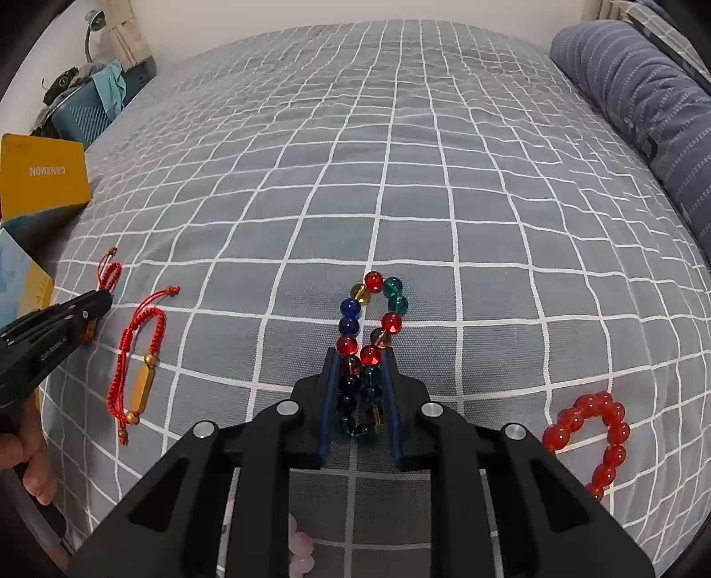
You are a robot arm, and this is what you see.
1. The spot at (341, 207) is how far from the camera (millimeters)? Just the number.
179
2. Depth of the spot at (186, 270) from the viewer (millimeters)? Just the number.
158
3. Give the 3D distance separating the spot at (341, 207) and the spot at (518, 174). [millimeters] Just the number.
164
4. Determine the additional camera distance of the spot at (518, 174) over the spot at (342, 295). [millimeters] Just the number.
59
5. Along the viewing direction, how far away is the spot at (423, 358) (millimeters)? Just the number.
123
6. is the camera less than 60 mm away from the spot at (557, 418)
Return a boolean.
False
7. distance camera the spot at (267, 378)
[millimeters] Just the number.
121
